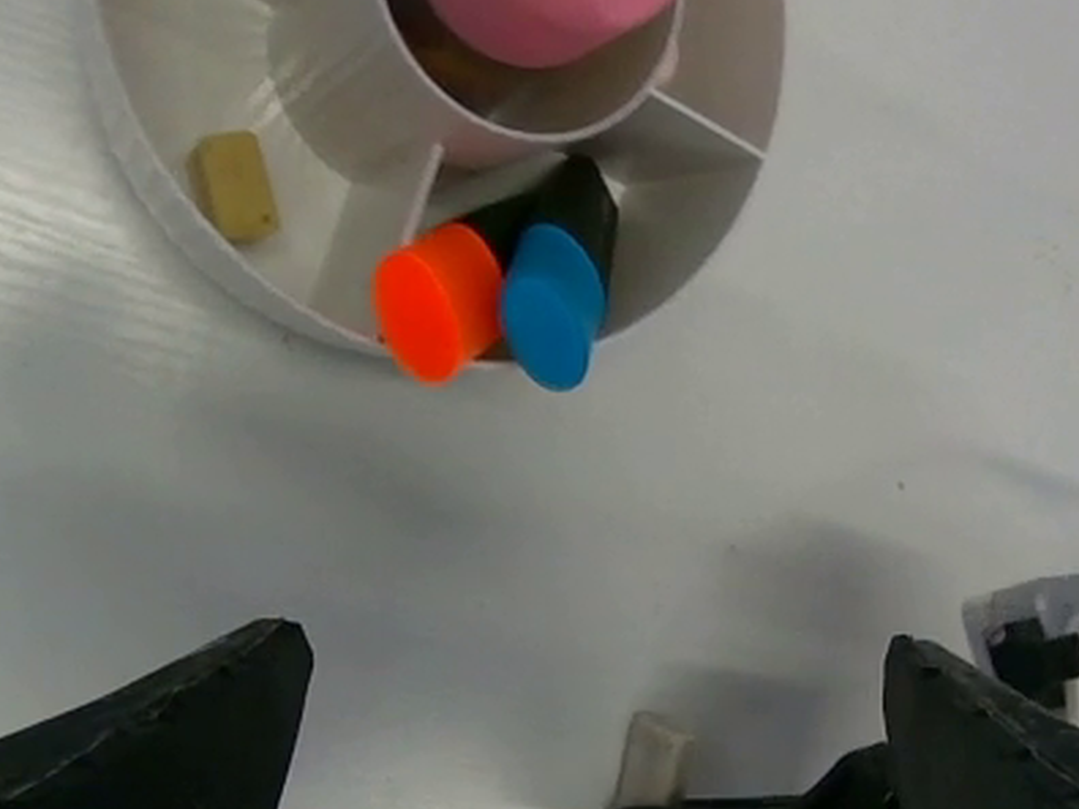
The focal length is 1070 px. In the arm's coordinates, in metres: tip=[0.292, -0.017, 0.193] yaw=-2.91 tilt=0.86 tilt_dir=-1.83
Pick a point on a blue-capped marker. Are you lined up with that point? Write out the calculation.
Blue-capped marker: at (557, 279)
Spot straight below the gripper: (309, 507)
Error right in the image ≈ 0.028 m
Error up in the image ≈ 0.057 m
Image right, in the arm's axes = (cos(yaw), sin(yaw)) = (cos(-2.91), sin(-2.91)) = (-0.973, -0.230)
Image up, in the arm's axes = (-sin(yaw), cos(yaw)) = (0.230, -0.973)
Move = error right × image right + error up × image up = 0.028 × (-0.973, -0.230) + 0.057 × (0.230, -0.973) = (-0.014, -0.062) m
New position = tip + move = (0.292, -0.017) + (-0.014, -0.062) = (0.278, -0.079) m
Length of the move = √((-0.014)² + (-0.062)²) = 0.064 m
Lined up (within 0.02 m)? 0.064 ≥ 0.02, so no
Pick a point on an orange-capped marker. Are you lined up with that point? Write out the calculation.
Orange-capped marker: at (434, 290)
Spot straight below the gripper: (309, 507)
Error right in the image ≈ 0.000 m
Error up in the image ≈ 0.054 m
Image right, in the arm's axes = (cos(yaw), sin(yaw)) = (cos(-2.91), sin(-2.91)) = (-0.973, -0.230)
Image up, in the arm's axes = (-sin(yaw), cos(yaw)) = (0.230, -0.973)
Move = error right × image right + error up × image up = 0.000 × (-0.973, -0.230) + 0.054 × (0.230, -0.973) = (0.012, -0.053) m
New position = tip + move = (0.292, -0.017) + (0.012, -0.053) = (0.304, -0.070) m
Length of the move = √(0.012² + (-0.053)²) = 0.054 m
Lined up (within 0.02 m)? 0.054 ≥ 0.02, so no
